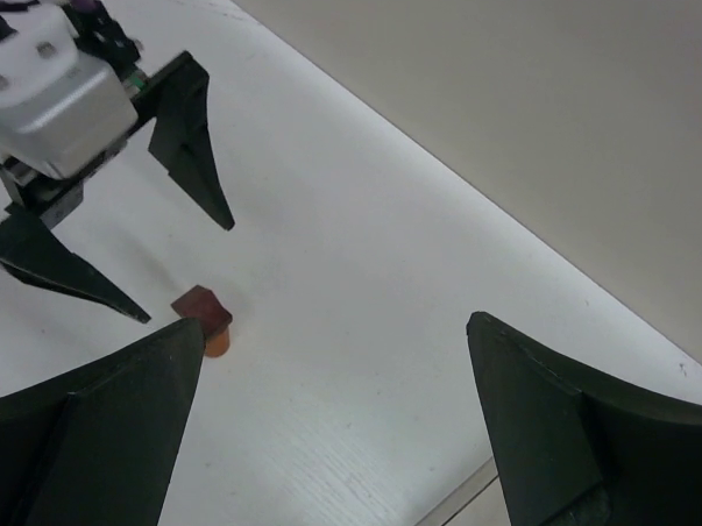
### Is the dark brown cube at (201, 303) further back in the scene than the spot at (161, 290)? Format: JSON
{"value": false}

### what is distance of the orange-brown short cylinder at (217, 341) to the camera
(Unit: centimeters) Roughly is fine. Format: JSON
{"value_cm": 41}

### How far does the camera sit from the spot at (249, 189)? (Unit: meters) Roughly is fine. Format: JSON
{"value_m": 0.54}

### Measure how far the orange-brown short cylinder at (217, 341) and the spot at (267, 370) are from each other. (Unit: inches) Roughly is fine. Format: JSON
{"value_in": 2}

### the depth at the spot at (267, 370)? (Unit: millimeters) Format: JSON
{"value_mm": 444}

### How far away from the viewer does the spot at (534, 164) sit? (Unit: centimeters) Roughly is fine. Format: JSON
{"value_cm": 53}

